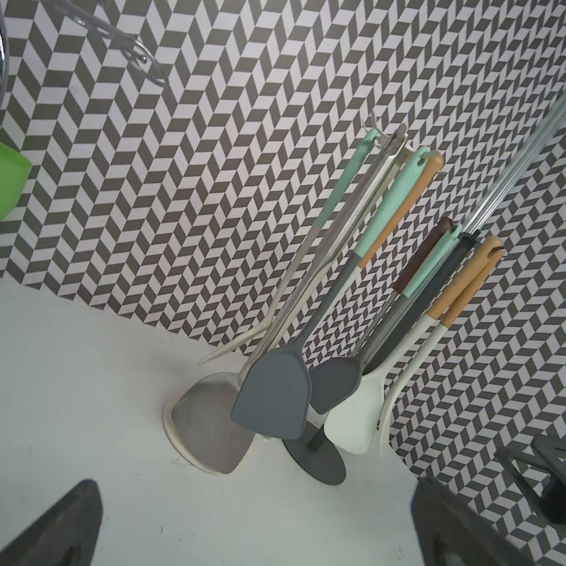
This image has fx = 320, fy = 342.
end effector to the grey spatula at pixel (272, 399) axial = 21 centimeters.
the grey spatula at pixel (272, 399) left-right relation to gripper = Right.
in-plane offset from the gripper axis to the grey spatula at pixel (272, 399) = Right by 4 centimeters, down by 16 centimeters.
